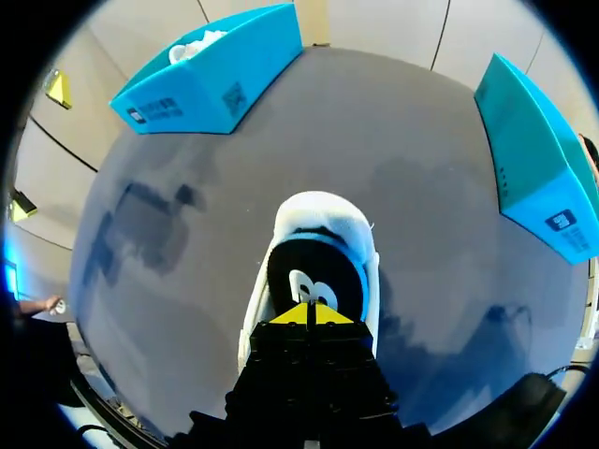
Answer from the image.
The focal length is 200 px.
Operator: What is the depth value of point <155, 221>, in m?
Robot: The camera is 0.228 m from point <155, 221>.
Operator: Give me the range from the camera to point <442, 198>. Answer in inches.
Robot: Maybe 7.7 in.
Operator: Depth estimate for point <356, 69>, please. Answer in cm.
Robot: About 27.7 cm.
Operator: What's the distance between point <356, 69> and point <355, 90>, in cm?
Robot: The distance is about 8.2 cm.
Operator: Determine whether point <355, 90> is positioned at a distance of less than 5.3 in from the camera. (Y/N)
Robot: N
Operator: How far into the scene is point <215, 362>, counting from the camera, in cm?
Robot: Somewhere near 17.0 cm.
